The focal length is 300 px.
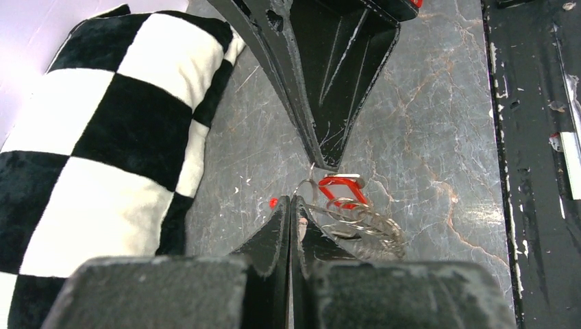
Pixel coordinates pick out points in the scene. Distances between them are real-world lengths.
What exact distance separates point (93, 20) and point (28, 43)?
5.44 inches

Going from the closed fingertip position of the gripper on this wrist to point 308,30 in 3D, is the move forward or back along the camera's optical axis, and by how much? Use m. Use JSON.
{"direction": "back", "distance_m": 0.019}

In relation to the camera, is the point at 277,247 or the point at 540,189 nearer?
the point at 277,247

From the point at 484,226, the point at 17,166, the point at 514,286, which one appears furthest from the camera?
the point at 17,166

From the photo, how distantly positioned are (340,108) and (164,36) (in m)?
0.475

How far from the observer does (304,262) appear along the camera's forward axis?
0.073 meters

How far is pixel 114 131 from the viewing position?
1.415 ft

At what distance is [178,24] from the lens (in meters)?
0.522

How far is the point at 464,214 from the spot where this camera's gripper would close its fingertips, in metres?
0.238

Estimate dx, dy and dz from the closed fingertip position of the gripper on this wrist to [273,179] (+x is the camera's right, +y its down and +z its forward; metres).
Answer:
(-0.030, 0.002, 0.296)

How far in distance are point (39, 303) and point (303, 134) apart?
15.27 inches

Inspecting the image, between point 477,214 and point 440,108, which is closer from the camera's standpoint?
point 477,214

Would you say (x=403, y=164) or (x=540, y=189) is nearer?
(x=540, y=189)

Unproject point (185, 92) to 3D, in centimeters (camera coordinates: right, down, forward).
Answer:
(-19.0, -12.7, 51.1)

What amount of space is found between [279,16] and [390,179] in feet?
0.925

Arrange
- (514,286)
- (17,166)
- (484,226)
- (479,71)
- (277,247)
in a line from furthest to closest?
(17,166), (479,71), (484,226), (514,286), (277,247)

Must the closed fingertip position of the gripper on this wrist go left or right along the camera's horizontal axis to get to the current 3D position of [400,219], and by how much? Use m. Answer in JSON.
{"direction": "right", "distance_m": 0.121}

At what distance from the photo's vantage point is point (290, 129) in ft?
1.536

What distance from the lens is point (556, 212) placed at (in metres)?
0.269

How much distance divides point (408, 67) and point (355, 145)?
13.2cm

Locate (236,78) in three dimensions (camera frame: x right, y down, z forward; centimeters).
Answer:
(-11.8, -17.4, 59.1)

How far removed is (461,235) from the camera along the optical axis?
0.299 meters

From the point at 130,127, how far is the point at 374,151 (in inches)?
14.09

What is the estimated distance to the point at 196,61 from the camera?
0.528m

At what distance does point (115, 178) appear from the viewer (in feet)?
1.346

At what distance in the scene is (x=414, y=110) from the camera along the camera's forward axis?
378 millimetres

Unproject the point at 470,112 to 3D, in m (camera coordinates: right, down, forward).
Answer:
(0.204, -0.061, 0.342)
